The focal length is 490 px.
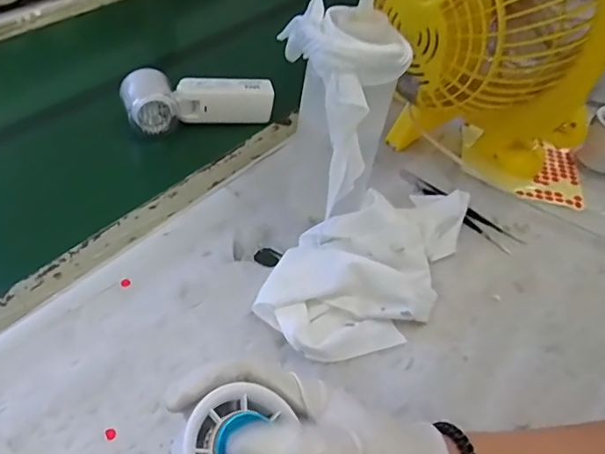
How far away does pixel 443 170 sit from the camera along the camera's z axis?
1.782 ft

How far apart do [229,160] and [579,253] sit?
339 millimetres

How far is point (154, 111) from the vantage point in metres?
0.519

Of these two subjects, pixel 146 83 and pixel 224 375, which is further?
pixel 146 83

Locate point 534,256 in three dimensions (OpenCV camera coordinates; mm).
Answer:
(198, 28, 467)

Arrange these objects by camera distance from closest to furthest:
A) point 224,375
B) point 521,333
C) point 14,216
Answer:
point 224,375
point 521,333
point 14,216

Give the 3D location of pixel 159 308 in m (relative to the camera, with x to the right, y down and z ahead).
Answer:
(-0.113, 0.064, 0.368)

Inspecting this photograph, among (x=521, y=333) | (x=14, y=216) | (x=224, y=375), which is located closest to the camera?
(x=224, y=375)

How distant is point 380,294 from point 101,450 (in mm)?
229

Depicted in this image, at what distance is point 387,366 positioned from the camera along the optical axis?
1.190 feet

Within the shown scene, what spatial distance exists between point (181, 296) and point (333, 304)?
0.120 meters

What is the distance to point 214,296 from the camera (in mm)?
386

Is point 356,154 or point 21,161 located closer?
point 356,154

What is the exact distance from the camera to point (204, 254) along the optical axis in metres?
0.413

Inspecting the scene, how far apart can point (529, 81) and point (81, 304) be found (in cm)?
41.8

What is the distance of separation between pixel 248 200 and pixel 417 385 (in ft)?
0.729

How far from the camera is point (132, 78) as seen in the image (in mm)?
547

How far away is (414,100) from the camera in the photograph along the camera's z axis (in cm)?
51.6

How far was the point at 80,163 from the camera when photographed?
875mm

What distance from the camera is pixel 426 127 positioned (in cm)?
54.0

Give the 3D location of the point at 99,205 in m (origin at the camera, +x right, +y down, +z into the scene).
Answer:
(-0.396, -0.041, 0.906)

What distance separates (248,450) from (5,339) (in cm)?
22.8

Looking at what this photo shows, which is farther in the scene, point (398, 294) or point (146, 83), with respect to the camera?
point (146, 83)
